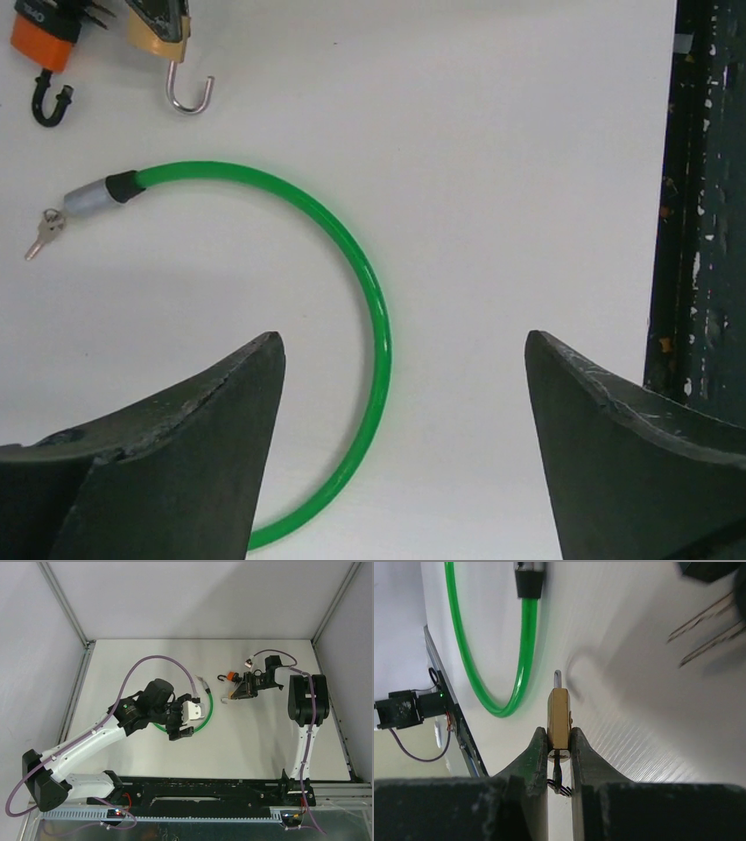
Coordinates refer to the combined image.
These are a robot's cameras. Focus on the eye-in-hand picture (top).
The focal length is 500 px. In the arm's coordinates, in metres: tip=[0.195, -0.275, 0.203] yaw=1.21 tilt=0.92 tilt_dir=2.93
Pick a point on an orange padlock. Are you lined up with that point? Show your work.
Orange padlock: at (39, 32)
Spot straight below the gripper: (463, 313)
Error right in the picture ≈ -0.308 m
Error up in the picture ≈ 0.209 m
Picture right, in the arm's axes = (cos(yaw), sin(yaw)) = (cos(1.21), sin(1.21)) = (0.353, 0.936)
Picture up, in the arm's axes = (-sin(yaw), cos(yaw)) = (-0.936, 0.353)
Move = error right × picture right + error up × picture up = -0.308 × (0.353, 0.936) + 0.209 × (-0.936, 0.353) = (-0.304, -0.215) m
Target = tip + move = (0.195, -0.275) + (-0.304, -0.215) = (-0.109, -0.490) m
Length of the move = √((-0.304)² + (-0.215)²) = 0.372 m
Lined up (within 0.02 m)? 0.372 ≥ 0.02, so no
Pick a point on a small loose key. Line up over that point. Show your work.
Small loose key: at (43, 235)
Spot straight below the gripper: (463, 313)
Error right in the picture ≈ -0.331 m
Error up in the picture ≈ 0.061 m
Picture right, in the arm's axes = (cos(yaw), sin(yaw)) = (cos(1.21), sin(1.21)) = (0.353, 0.936)
Picture up, in the arm's axes = (-sin(yaw), cos(yaw)) = (-0.936, 0.353)
Move = error right × picture right + error up × picture up = -0.331 × (0.353, 0.936) + 0.061 × (-0.936, 0.353) = (-0.174, -0.288) m
Target = tip + move = (0.195, -0.275) + (-0.174, -0.288) = (0.021, -0.563) m
Length of the move = √((-0.174)² + (-0.288)²) = 0.336 m
Lined up before moving (within 0.02 m)? 0.336 ≥ 0.02, so no
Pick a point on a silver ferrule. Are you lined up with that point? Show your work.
Silver ferrule: at (90, 198)
Spot straight below the gripper: (463, 313)
Error right in the picture ≈ -0.274 m
Error up in the picture ≈ 0.085 m
Picture right, in the arm's axes = (cos(yaw), sin(yaw)) = (cos(1.21), sin(1.21)) = (0.353, 0.936)
Picture up, in the arm's axes = (-sin(yaw), cos(yaw)) = (-0.936, 0.353)
Move = error right × picture right + error up × picture up = -0.274 × (0.353, 0.936) + 0.085 × (-0.936, 0.353) = (-0.176, -0.226) m
Target = tip + move = (0.195, -0.275) + (-0.176, -0.226) = (0.019, -0.501) m
Length of the move = √((-0.176)² + (-0.226)²) = 0.286 m
Lined up (within 0.02 m)? 0.286 ≥ 0.02, so no
